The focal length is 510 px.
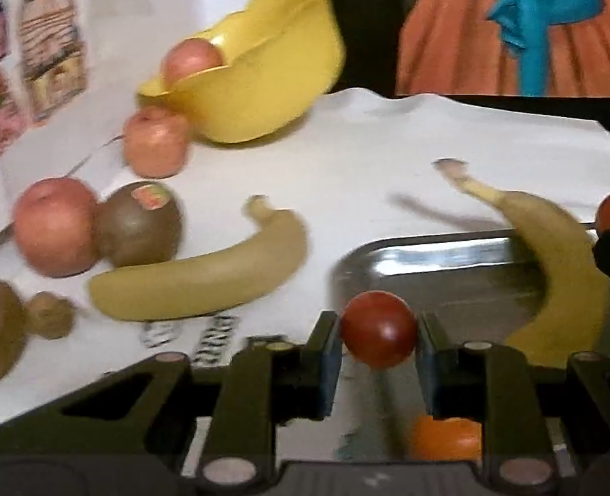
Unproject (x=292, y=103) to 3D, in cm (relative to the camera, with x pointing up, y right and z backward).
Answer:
(12.9, -1.3, -44.1)

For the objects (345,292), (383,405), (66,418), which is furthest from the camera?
(345,292)

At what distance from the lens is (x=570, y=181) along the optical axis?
0.410 m

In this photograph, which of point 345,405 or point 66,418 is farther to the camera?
point 345,405

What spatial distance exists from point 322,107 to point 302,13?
0.194 metres

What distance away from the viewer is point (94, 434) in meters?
0.069

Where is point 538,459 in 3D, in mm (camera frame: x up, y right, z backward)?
(-30, 31, -60)

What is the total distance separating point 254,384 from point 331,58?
41.3cm

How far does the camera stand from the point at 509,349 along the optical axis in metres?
0.100

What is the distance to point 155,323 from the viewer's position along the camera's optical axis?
0.282 meters

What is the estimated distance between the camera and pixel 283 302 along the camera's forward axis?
0.970 ft

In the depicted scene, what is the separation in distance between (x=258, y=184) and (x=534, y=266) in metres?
0.232

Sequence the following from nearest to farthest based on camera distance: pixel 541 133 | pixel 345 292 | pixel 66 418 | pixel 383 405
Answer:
1. pixel 66 418
2. pixel 383 405
3. pixel 345 292
4. pixel 541 133

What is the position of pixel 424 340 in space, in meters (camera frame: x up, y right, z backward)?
(-0.024, 0.030, -0.127)

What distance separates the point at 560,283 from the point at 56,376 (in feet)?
0.913

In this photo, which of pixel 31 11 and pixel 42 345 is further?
pixel 31 11

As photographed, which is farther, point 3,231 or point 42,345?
point 3,231

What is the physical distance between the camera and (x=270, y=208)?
35.8cm

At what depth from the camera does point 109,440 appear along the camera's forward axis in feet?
0.223

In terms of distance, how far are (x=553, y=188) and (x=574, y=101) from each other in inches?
24.98

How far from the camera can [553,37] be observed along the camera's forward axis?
80.7 cm

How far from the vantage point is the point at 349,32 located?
799mm

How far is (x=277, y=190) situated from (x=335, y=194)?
0.159 ft
